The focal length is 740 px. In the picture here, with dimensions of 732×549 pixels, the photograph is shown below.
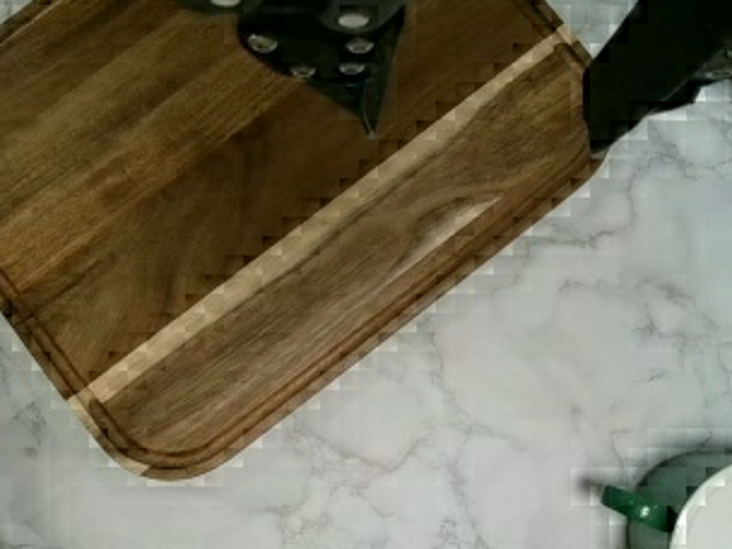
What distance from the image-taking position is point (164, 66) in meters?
0.473

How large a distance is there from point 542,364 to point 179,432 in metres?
0.229

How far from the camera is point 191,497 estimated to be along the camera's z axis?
46.1 centimetres

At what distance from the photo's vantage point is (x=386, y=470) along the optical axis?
0.464 m

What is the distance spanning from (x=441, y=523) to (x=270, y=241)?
0.667 feet

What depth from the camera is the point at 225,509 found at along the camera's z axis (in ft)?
1.511

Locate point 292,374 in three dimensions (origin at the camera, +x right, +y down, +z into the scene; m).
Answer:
(-0.045, 0.062, 0.456)

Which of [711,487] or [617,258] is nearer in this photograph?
[711,487]

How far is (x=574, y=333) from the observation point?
0.476 metres

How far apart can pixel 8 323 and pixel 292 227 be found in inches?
7.60

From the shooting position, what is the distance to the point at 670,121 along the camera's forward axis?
1.615ft

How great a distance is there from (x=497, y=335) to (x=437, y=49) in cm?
18.6

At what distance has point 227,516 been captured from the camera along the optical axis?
0.460 metres

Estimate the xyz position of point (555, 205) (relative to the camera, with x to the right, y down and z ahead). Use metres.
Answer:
(0.119, -0.043, 0.471)

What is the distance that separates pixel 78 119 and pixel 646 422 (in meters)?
0.406

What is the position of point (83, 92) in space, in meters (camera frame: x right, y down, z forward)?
(-0.182, -0.117, 0.472)

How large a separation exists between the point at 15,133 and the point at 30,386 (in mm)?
162

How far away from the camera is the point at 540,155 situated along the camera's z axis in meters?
0.469

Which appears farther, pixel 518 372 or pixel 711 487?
pixel 518 372

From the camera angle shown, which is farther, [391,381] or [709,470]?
[391,381]

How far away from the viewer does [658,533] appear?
407 mm
